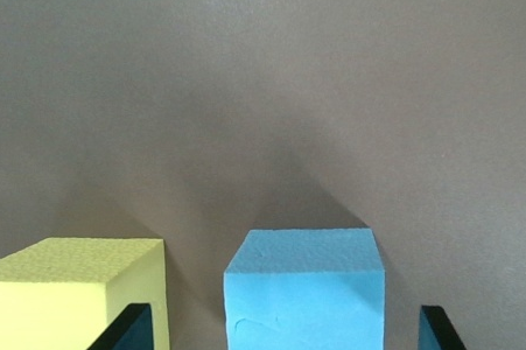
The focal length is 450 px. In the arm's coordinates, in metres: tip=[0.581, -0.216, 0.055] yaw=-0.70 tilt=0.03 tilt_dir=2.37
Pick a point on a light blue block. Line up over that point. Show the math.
Light blue block: pixel (306, 336)
Spot straight below the gripper: (286, 328)
Offset right in the image ≈ 0.008 m
Offset up in the image ≈ -0.003 m
Image right, in the arm's axes = (cos(yaw), sin(yaw)) = (cos(-0.70), sin(-0.70)) = (0.765, -0.644)
Image up, in the arm's axes = (-sin(yaw), cos(yaw)) = (0.644, 0.765)
Move = offset right * image right + offset up * image up = 0.008 * (0.765, -0.644) + (-0.003) * (0.644, 0.765) = (0.004, -0.007) m
New position = tip + move = (0.581, -0.216) + (0.004, -0.007) = (0.585, -0.223) m
Length of the move = sqrt(0.004^2 + (-0.007)^2) = 0.008 m
Lined up already (within 0.02 m)? 0.008 < 0.02, so yes
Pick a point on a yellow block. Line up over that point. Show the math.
Yellow block: pixel (42, 312)
Spot straight below the gripper: (286, 328)
Offset right in the image ≈ -0.091 m
Offset up in the image ≈ 0.007 m
Image right, in the arm's axes = (cos(yaw), sin(yaw)) = (cos(-0.70), sin(-0.70)) = (0.765, -0.644)
Image up, in the arm's axes = (-sin(yaw), cos(yaw)) = (0.644, 0.765)
Move = offset right * image right + offset up * image up = -0.091 * (0.765, -0.644) + 0.007 * (0.644, 0.765) = (-0.065, 0.064) m
New position = tip + move = (0.581, -0.216) + (-0.065, 0.064) = (0.516, -0.152) m
Length of the move = sqrt((-0.065)^2 + 0.064^2) = 0.091 m
Lined up already (within 0.02 m)? 0.091 >= 0.02, so no
